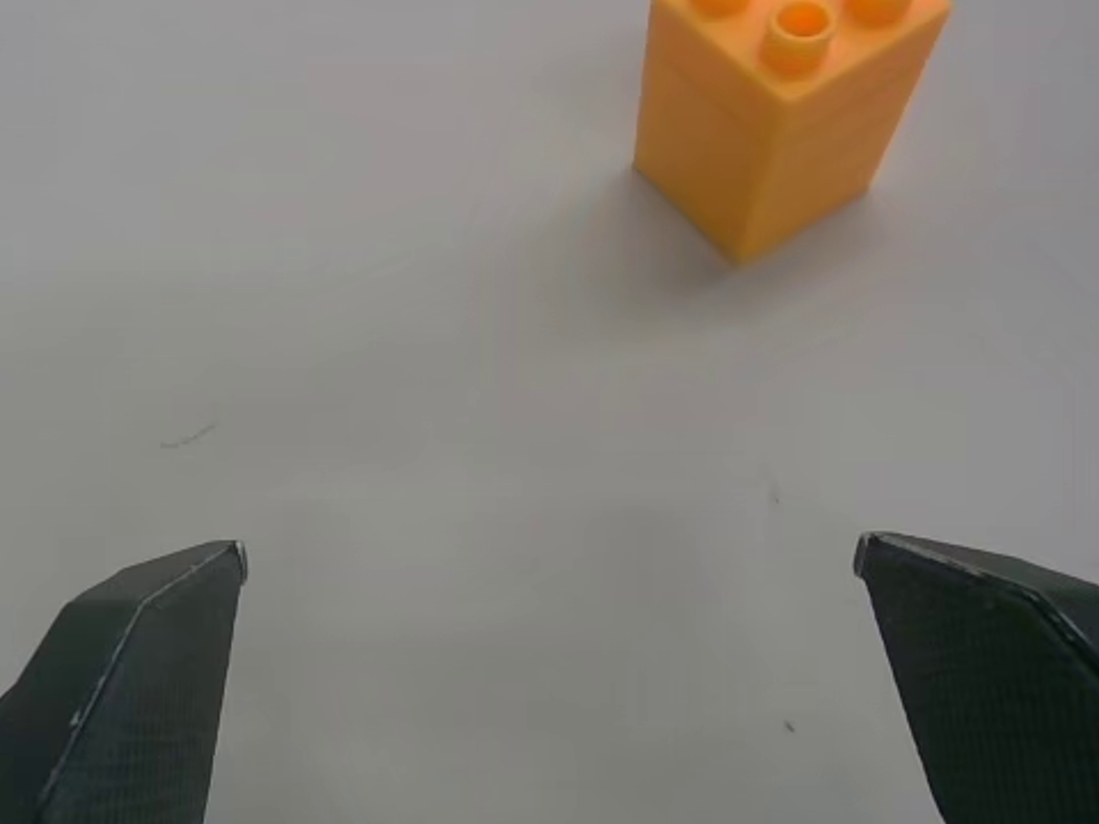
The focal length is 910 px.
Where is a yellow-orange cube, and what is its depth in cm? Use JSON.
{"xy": [788, 94], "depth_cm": 12.5}
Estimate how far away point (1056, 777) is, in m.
0.068
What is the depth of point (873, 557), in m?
0.099
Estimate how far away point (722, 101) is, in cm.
13.5
